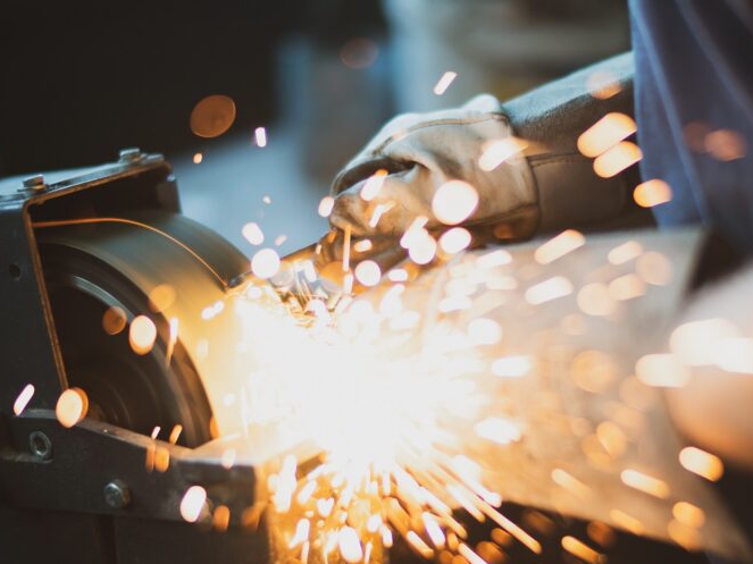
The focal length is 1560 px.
From the look of it, the work glove at (431, 171) is 98.9 cm from the camera.
The z-distance from the camera to pixel (167, 474) is 90.0 cm.
In camera coordinates, pixel (660, 26) has a depth of 84.1 cm.
